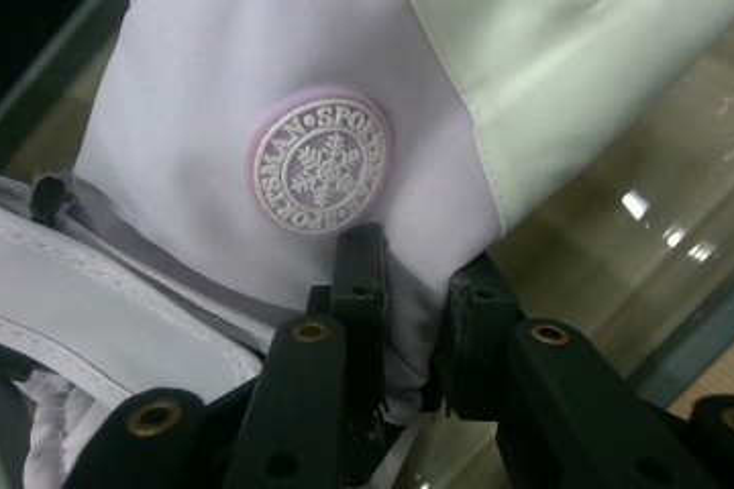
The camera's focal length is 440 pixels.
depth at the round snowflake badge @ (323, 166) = 8.4 centimetres
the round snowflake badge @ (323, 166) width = 2.5 centimetres
